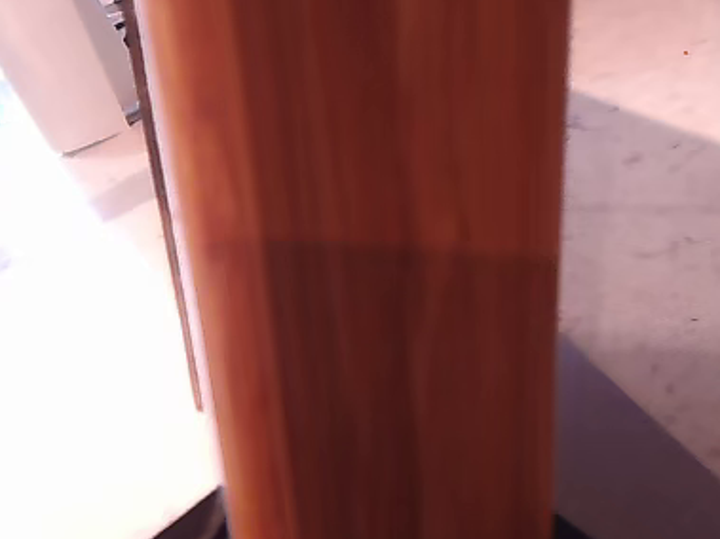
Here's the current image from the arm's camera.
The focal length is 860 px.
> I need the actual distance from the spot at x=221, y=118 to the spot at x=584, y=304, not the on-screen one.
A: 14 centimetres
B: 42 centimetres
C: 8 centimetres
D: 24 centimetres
D: 24 centimetres
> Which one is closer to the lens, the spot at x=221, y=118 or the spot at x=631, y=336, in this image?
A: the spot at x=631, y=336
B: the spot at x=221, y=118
B: the spot at x=221, y=118
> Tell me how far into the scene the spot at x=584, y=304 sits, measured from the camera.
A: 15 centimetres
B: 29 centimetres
B: 29 centimetres
